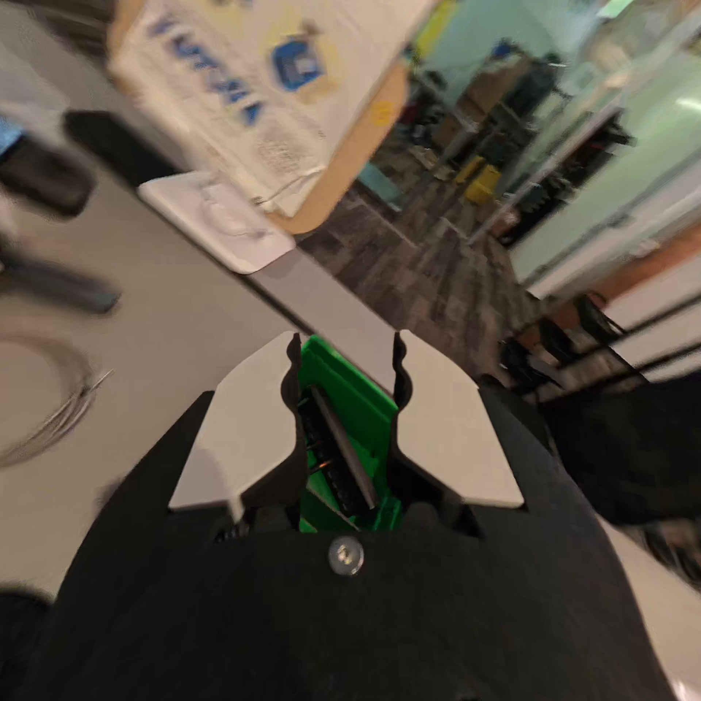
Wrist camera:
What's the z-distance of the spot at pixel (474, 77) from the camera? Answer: 442.8 centimeters
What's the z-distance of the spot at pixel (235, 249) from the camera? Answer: 51.5 centimeters
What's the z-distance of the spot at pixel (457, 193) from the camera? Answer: 249.9 centimeters
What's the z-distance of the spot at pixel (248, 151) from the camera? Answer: 38.3 centimeters
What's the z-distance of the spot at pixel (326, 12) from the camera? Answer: 32.1 centimeters
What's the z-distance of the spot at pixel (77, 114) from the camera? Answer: 48.9 centimeters
